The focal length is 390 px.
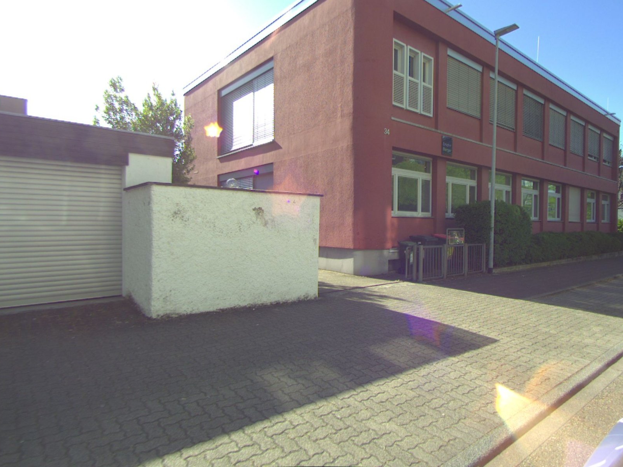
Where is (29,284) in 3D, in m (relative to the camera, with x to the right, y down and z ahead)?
(-4.37, 0.76, 6.12)

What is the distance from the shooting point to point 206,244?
602 cm

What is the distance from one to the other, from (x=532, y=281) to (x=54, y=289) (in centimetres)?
1067

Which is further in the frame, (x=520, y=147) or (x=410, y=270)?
(x=520, y=147)

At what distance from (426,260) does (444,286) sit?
1.41 m

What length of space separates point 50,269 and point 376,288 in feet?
19.7

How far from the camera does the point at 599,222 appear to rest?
23.8 m

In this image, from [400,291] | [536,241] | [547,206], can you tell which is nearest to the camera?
[400,291]

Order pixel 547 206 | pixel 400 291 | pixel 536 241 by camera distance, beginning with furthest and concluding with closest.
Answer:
pixel 547 206
pixel 536 241
pixel 400 291

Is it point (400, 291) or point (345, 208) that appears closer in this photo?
point (400, 291)

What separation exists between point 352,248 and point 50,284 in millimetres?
7095

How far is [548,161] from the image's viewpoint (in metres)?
17.9

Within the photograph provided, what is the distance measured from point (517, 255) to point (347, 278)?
6331 mm

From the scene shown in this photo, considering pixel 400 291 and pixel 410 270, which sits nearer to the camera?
pixel 400 291

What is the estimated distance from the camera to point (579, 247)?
16.3 metres

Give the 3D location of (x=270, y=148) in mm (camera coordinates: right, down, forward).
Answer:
(-1473, -3001, 14175)

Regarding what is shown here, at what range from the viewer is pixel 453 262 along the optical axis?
10.7 m

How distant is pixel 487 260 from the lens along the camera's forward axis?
1154cm

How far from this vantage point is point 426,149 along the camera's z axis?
1193 centimetres

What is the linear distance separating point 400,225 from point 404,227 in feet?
0.63

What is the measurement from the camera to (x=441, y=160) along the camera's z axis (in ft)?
41.9

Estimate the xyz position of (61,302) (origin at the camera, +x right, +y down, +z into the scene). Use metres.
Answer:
(-4.02, 1.07, 6.35)

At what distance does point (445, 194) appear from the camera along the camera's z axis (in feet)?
42.4
